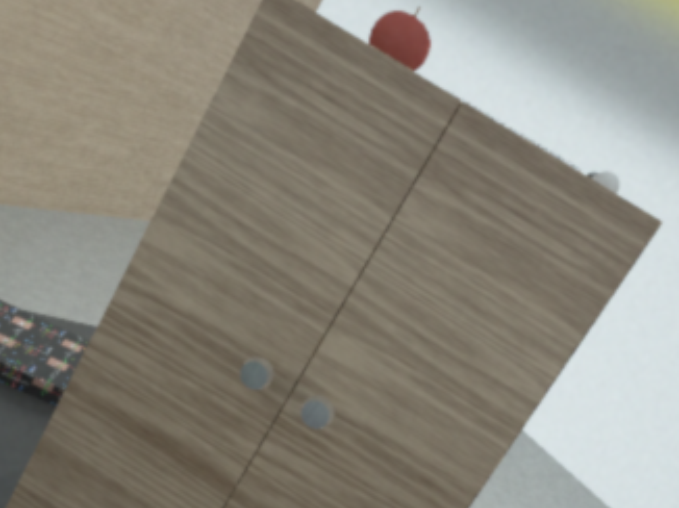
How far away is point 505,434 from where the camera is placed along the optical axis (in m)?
0.620

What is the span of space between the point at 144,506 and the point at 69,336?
0.468m

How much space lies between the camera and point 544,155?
600 millimetres

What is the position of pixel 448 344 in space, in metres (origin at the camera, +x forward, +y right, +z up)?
(0.626, 0.090, -0.074)

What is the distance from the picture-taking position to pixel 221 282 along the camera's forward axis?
0.669m

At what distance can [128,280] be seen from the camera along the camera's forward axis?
2.261ft

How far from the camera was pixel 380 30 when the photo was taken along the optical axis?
789mm

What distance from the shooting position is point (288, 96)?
0.645 meters

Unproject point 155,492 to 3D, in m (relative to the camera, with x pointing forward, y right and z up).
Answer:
(0.697, -0.167, -0.216)

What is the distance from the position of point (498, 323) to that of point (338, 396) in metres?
0.149

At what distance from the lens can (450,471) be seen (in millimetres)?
632

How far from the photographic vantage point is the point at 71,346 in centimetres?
108.3
